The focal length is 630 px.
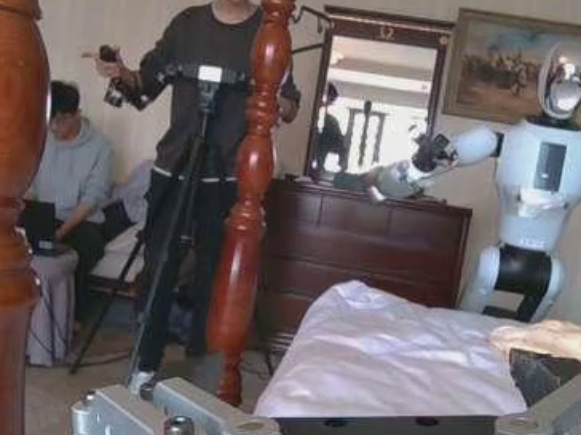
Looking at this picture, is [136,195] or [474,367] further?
[136,195]

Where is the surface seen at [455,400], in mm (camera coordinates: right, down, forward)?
(262, 290, 976)

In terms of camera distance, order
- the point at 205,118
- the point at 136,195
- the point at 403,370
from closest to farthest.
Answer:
the point at 403,370, the point at 205,118, the point at 136,195

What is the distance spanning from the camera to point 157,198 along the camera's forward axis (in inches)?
92.90

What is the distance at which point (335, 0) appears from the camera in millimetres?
3671

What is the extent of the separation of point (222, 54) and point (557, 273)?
4.441 ft

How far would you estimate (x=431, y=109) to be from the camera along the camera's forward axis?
3555 mm

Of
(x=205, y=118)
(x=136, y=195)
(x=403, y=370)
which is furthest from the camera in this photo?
(x=136, y=195)

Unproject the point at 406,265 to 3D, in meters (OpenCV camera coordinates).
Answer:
(0.596, 0.245, 3.190)

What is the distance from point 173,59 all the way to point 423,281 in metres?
1.665

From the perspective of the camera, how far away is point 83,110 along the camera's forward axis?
3917mm

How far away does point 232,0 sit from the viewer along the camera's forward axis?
2.222 m

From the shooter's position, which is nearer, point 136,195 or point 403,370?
point 403,370

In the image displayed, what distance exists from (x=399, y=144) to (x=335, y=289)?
2086 mm

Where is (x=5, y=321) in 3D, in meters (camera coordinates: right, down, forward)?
(-0.202, 0.074, 0.462)

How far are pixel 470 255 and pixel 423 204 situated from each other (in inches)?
26.43

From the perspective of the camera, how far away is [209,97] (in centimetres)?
212.9

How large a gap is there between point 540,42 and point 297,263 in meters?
1.872

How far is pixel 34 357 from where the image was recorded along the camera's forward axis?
259.4 centimetres

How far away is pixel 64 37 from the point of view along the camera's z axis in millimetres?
3915

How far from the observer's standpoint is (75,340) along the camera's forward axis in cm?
295.9

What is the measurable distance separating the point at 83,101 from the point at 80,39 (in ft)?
1.236
